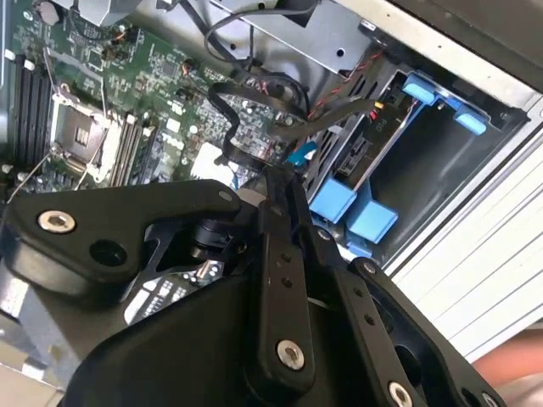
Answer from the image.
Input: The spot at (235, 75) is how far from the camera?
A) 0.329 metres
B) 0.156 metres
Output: A) 0.329 metres
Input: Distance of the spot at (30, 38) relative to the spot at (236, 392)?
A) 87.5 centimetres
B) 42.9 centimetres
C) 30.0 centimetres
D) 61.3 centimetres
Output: B) 42.9 centimetres
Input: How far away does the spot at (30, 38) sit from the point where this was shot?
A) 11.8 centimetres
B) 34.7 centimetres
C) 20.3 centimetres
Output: B) 34.7 centimetres
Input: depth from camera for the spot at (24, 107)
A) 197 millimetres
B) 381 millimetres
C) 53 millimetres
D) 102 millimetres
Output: B) 381 millimetres
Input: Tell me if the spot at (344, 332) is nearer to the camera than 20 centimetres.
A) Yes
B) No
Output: A) Yes
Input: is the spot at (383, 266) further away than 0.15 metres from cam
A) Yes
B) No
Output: A) Yes
